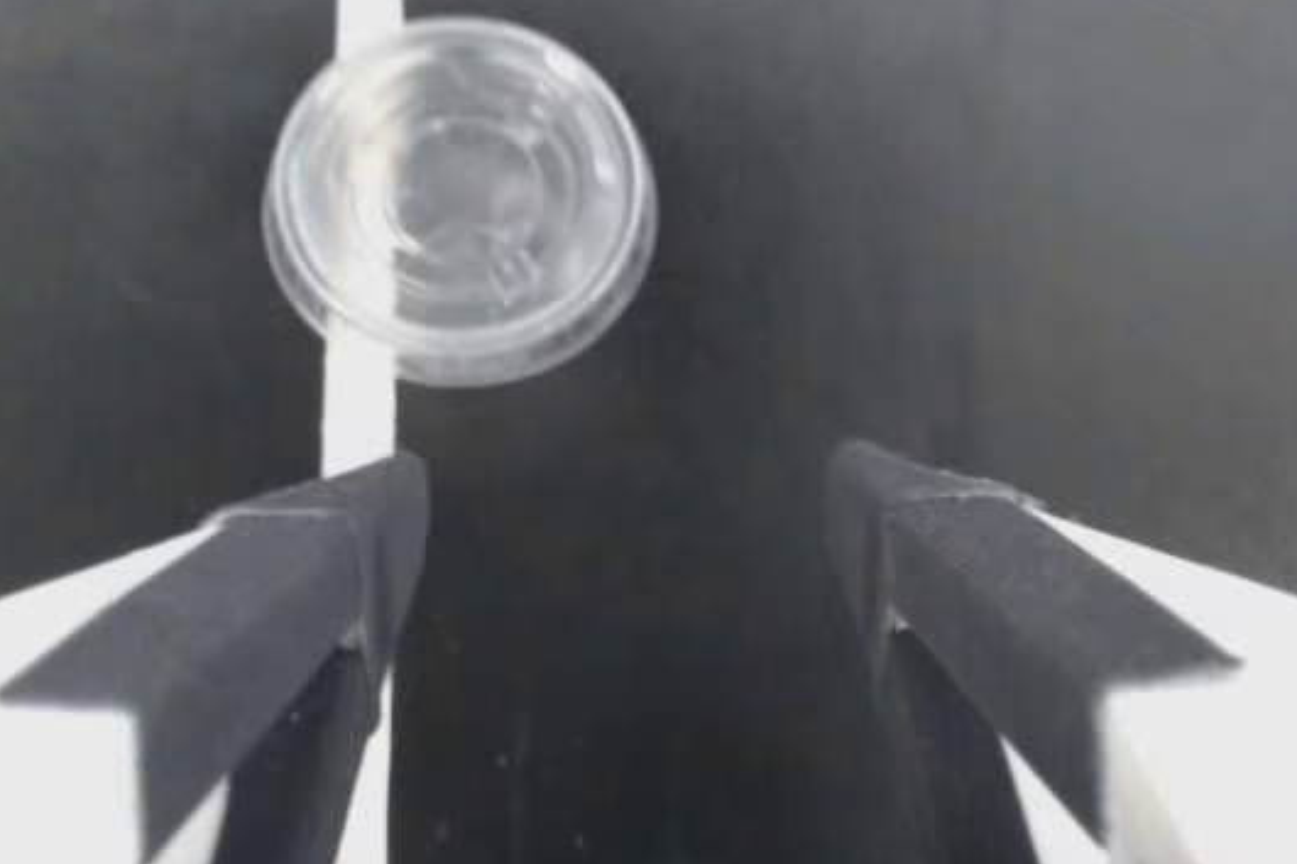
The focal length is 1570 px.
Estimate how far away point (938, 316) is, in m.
0.22
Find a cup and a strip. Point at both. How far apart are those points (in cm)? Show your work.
Cup: pixel (458, 201), depth: about 21.0 cm
Strip: pixel (365, 358), depth: about 20.9 cm
Difference in the image plane: about 2.4 cm
Depth difference = 21.0 - 20.9 = 0.1 cm
Distance = sqrt(difference in the image plane^2 + depth difference^2) = sqrt(2.4^2 + 0.1^2) = 2.4 cm
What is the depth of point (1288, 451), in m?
0.21
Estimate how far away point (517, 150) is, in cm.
21.1
